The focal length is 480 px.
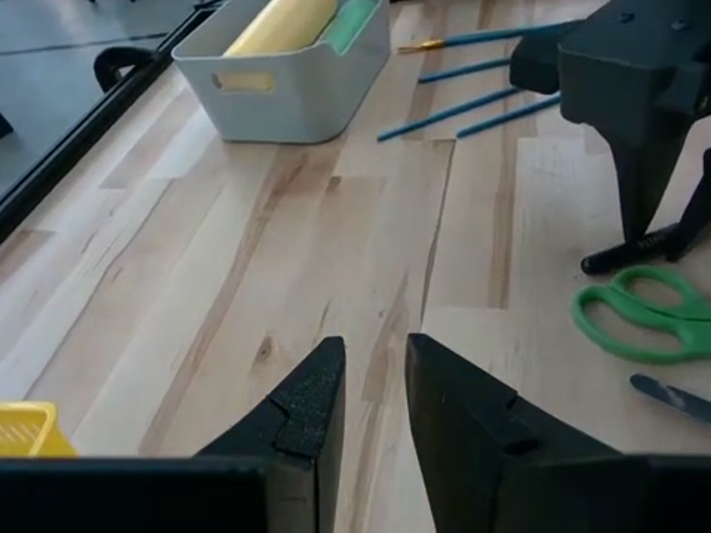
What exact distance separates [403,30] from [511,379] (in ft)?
1.359

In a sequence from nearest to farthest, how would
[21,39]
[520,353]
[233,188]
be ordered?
1. [520,353]
2. [233,188]
3. [21,39]

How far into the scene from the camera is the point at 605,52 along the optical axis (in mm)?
174

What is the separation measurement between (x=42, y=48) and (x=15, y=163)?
1777 millimetres

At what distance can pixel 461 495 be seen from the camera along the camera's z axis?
7.3 cm

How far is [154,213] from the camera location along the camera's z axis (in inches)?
14.83

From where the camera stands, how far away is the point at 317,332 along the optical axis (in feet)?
0.890

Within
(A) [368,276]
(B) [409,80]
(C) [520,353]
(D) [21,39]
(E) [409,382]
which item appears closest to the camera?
(E) [409,382]

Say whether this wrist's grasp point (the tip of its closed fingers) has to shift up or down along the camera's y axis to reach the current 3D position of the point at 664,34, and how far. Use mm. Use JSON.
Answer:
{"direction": "up", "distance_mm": 100}

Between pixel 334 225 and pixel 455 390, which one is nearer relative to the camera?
pixel 455 390

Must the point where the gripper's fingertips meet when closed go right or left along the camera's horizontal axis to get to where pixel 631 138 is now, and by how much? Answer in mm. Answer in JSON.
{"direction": "right", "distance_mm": 99}

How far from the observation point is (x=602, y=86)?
0.589 ft

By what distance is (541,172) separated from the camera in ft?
1.068

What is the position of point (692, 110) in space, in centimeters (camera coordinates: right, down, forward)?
(10.9, -5.1, 16.1)

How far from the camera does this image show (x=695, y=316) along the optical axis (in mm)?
232

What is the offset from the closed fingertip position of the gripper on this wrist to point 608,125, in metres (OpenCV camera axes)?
(0.092, -0.074, 0.078)

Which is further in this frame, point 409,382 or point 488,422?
point 409,382

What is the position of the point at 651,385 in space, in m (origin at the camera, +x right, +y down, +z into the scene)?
(0.128, 0.052, 0.213)

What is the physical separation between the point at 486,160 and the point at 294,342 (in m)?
0.189

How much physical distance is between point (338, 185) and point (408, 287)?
11.3 cm

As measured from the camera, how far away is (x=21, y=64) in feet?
11.313

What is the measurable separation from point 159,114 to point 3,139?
113.95 inches

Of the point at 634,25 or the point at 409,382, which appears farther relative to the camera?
the point at 634,25

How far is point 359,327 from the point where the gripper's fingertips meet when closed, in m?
0.160

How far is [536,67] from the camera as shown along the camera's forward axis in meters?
0.257

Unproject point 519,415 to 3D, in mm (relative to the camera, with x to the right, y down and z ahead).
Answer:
(23, 21, 69)

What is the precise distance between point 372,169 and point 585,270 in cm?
16.6
